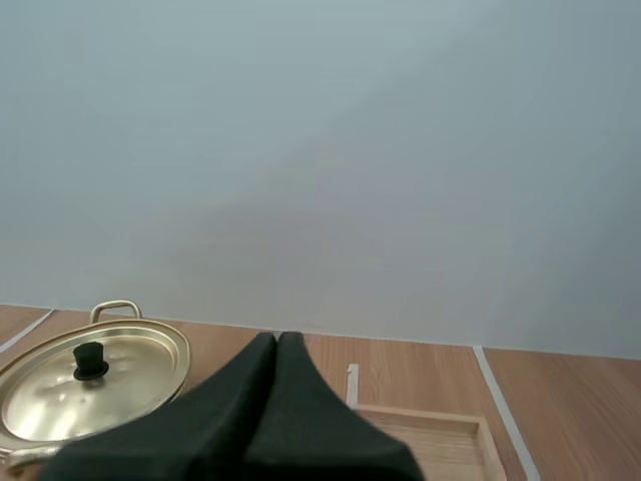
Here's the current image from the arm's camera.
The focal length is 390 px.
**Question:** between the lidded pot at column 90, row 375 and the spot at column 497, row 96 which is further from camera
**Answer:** The spot at column 497, row 96.

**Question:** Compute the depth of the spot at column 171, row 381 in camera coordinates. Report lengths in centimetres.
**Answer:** 33.9 cm.

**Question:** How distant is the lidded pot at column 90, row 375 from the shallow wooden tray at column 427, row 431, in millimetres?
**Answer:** 314 mm.

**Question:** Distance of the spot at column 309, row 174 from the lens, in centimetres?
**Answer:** 45.9 cm.

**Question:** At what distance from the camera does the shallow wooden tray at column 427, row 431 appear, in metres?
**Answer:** 0.376 m.

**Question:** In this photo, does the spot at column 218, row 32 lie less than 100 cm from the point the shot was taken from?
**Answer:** Yep.

